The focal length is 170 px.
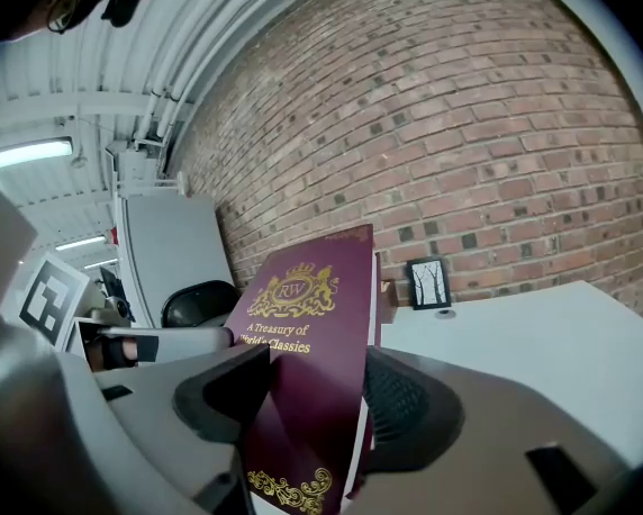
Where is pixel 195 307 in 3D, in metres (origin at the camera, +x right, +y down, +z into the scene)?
(-0.614, 0.242, 0.691)

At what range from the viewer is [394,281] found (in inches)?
20.71

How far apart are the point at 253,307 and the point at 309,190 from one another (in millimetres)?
578

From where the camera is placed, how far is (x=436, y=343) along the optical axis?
0.302 metres

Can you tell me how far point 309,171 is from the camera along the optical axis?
0.618 metres

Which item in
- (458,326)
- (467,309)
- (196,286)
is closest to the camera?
(458,326)

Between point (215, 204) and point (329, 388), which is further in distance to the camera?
point (215, 204)

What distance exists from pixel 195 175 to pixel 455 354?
187.0 centimetres

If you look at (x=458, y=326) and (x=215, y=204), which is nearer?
(x=458, y=326)

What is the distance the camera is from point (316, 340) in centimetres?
10.9

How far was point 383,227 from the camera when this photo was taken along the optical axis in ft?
1.711

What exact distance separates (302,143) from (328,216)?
32.1cm

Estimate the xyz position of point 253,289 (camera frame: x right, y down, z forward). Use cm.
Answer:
(-6.9, 3.2, 16.3)

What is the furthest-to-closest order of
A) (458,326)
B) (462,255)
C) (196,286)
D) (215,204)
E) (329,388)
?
(215,204), (196,286), (462,255), (458,326), (329,388)

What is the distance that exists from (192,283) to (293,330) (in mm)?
905

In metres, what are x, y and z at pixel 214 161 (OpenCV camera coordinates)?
(-0.741, -0.673, 0.972)

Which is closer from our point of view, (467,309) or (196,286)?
(467,309)

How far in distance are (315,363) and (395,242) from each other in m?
0.489

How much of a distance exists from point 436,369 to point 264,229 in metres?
0.847

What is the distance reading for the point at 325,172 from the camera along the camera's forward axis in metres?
0.586

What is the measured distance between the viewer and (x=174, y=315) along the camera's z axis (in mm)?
608

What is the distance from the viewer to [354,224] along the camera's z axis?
57.1 centimetres

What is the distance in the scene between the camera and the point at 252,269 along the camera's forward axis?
93.7 centimetres
